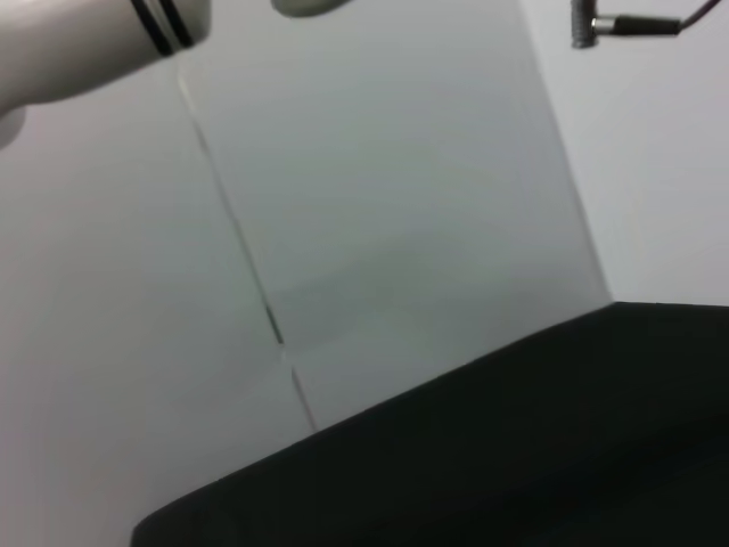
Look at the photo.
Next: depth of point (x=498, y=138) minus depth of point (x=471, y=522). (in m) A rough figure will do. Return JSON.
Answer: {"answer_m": 0.32}
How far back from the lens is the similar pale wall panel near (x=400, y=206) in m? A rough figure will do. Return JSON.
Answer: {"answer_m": 0.77}
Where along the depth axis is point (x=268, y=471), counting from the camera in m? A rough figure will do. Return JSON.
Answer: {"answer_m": 0.69}
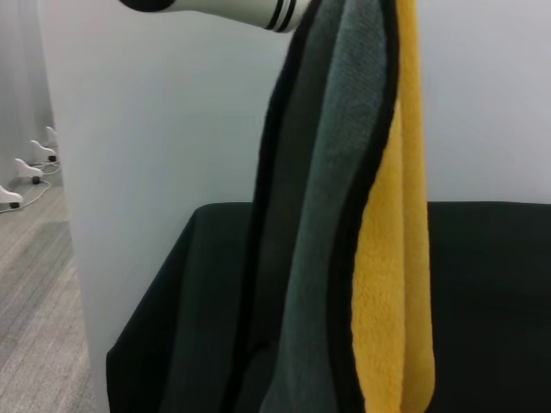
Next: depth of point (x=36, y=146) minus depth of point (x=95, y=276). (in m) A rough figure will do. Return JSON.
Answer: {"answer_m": 2.40}
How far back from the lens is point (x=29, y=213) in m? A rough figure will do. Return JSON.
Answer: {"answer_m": 2.47}
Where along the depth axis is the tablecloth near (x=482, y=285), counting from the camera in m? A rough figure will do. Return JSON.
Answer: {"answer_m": 0.64}
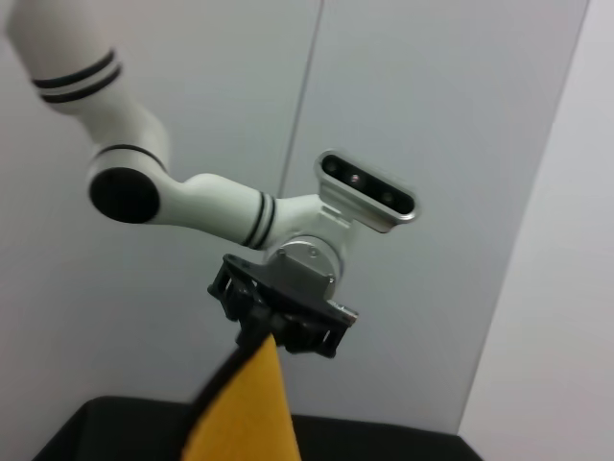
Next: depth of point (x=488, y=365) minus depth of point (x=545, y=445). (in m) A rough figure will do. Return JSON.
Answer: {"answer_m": 0.13}
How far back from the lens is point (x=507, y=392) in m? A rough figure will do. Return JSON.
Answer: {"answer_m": 0.92}
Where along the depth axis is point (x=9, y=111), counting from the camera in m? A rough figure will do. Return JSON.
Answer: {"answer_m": 0.70}
